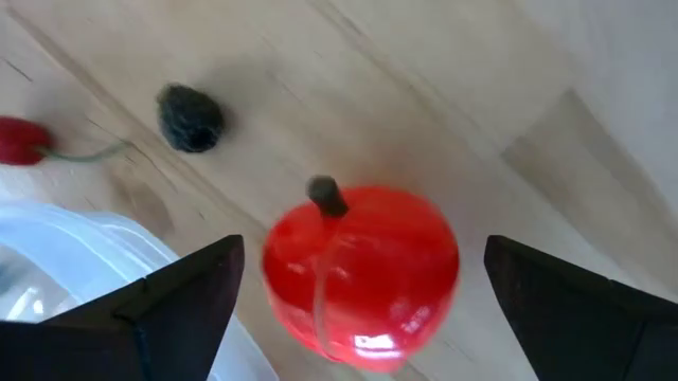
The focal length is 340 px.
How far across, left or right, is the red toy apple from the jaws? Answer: left 5 millimetres
